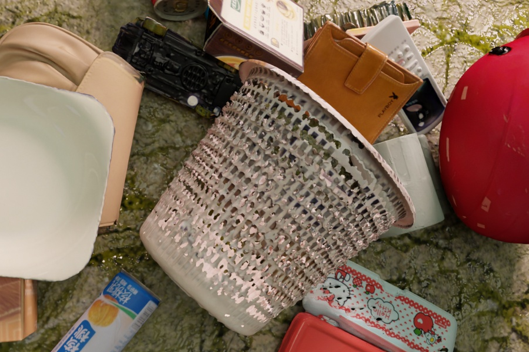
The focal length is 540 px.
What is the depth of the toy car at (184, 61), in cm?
59.0
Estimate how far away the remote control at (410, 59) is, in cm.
64.2
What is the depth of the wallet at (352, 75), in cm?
61.2
